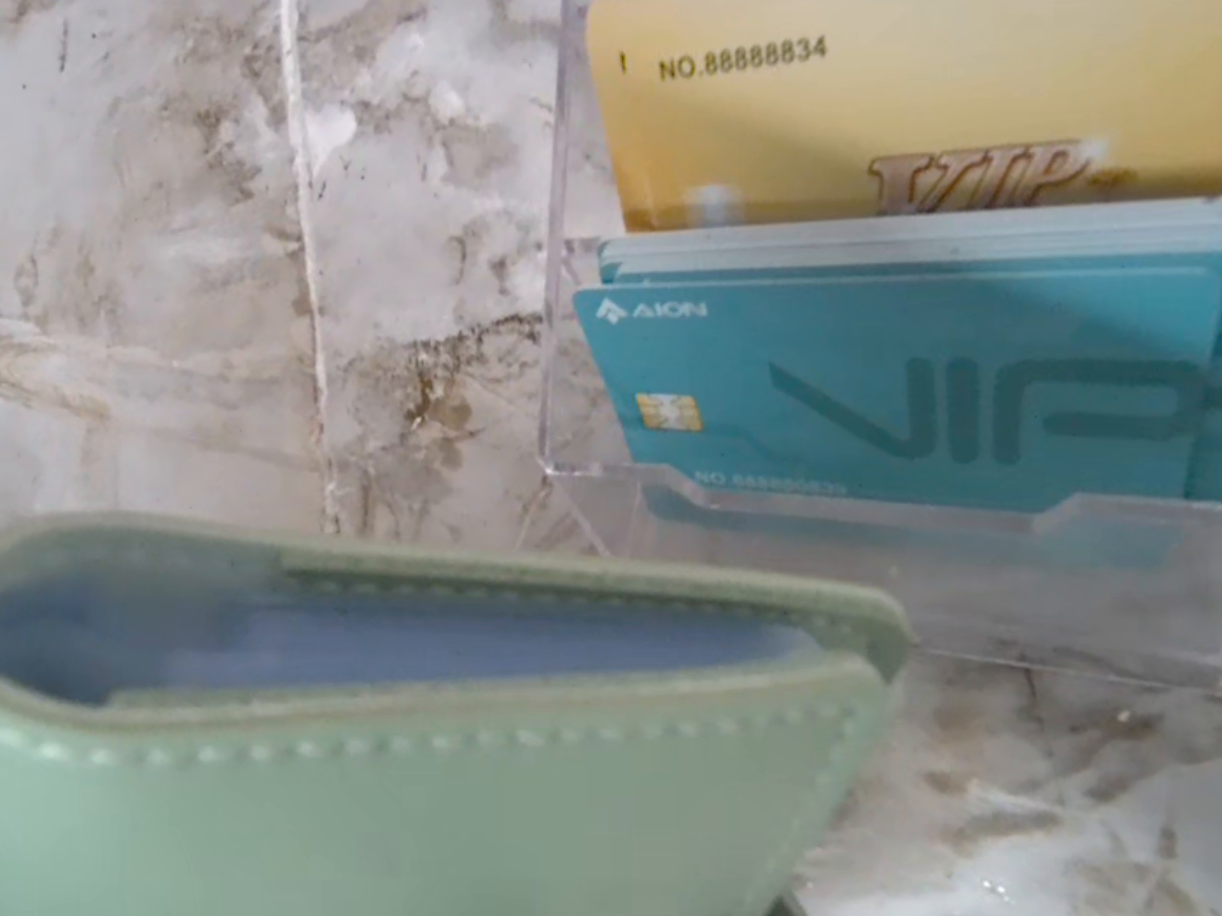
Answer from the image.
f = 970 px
Between the small mint-green faux-leather folding wallet @ (372,801) and the teal VIP card @ (1014,389), what's closest to the camera?
Answer:
small mint-green faux-leather folding wallet
Roughly how long would you say the teal VIP card @ (1014,389) is (centimetres)? Number only.
Answer:
8.5
Measure the small mint-green faux-leather folding wallet @ (372,801) to the teal VIP card @ (1014,389), straight line. Report lengths in centimetres. Number only.
Answer:
10.8
